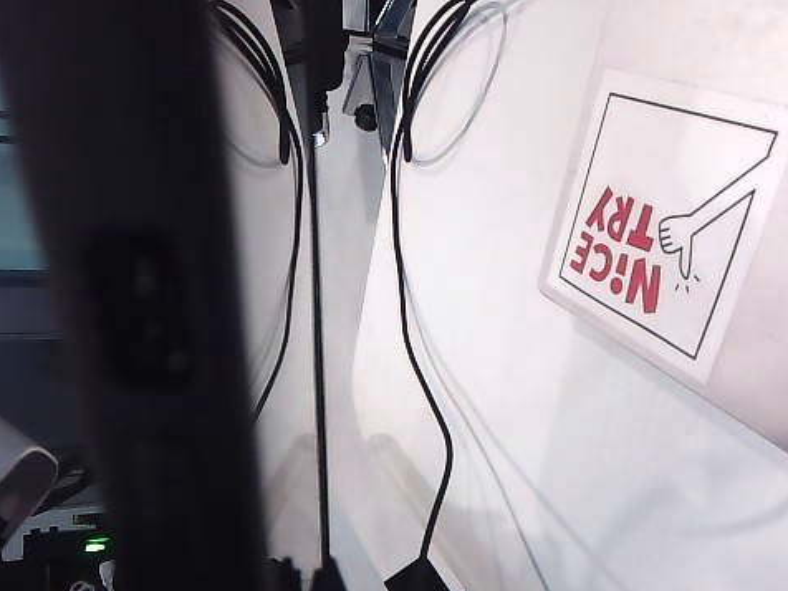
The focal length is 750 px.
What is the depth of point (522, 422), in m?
0.37
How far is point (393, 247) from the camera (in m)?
0.50
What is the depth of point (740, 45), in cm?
23.6
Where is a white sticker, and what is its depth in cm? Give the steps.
Pixel: (669, 196)
Opposite edges: (626, 342), (703, 91)
Size in pixels = sqrt((703 - 626)^2 + (342 - 91)^2) = 263 px
Physical size ≈ 9.2 cm
Distance from the camera = focal length * physical size / size in pixels = 750 * 9.2 / 263 = 26.2 cm
